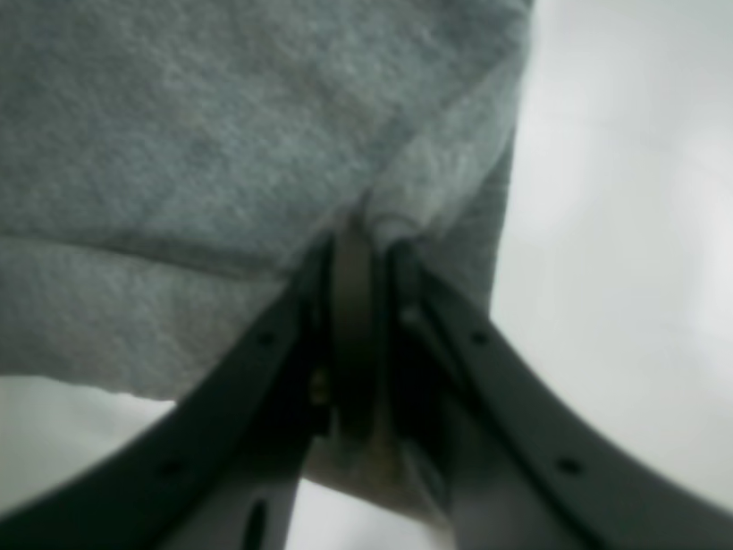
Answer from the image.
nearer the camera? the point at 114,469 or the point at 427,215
point at 114,469
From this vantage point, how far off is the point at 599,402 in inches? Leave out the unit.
4.4
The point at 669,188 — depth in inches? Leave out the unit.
4.1
